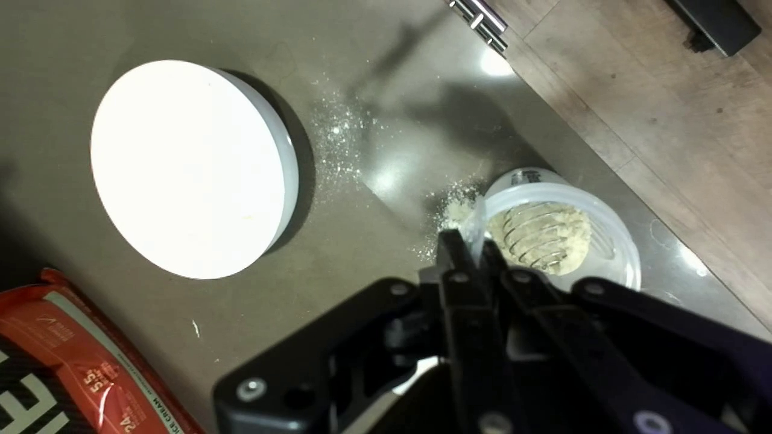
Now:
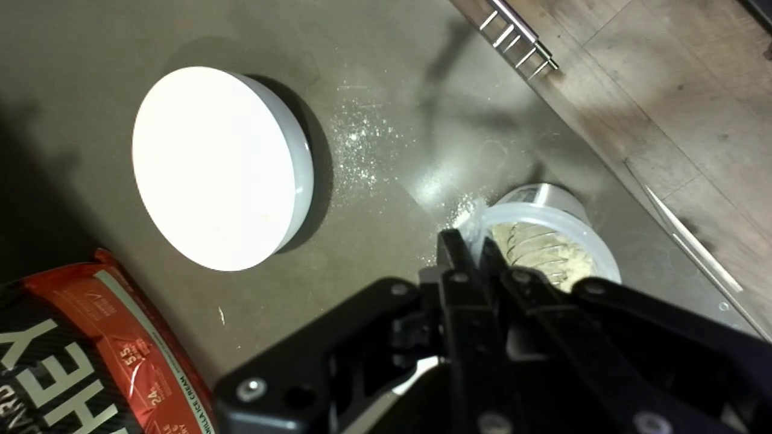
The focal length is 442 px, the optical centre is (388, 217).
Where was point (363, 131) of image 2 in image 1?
[346, 124]
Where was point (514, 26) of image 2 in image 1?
[483, 15]
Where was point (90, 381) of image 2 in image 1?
[54, 415]
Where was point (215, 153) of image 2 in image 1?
[187, 154]
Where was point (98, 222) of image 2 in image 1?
[43, 239]
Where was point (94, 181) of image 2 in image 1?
[36, 193]
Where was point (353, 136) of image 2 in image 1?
[336, 129]
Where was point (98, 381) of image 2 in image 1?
[62, 413]
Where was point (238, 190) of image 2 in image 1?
[216, 192]
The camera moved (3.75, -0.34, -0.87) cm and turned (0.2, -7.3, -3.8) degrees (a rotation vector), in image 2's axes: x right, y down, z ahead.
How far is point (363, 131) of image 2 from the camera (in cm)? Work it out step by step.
Match in image 1: (346, 124)
Lens distortion: small
Corrected for the turn = (346, 124) rotated by (-0.2, 7.3, 3.8) degrees = (409, 125)
Shift in x = 409 - 363 = 46 px
Pixels from centre = 409 - 388 = 21 px
Depth = (focal length · move right - pixels from centre · move ahead) / shift = (442 · 3.75 - 21 · (-0.87)) / 46 = (1657.5 - (-18.27)) / 46 = 1675.77 / 46 = 36.4 cm
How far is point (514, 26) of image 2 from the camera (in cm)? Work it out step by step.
Match in image 1: (483, 15)
Lens distortion: small
Corrected for the turn = (483, 15) rotated by (-0.2, 7.3, 3.8) degrees = (558, 18)
Shift in x = 558 - 514 = 44 px
Pixels from centre = 558 - 388 = 170 px
Depth = (focal length · move right - pixels from centre · move ahead) / shift = (442 · 3.75 - 170 · (-0.87)) / 44 = (1657.5 - (-147.9)) / 44 = 1805.4 / 44 = 41.0 cm
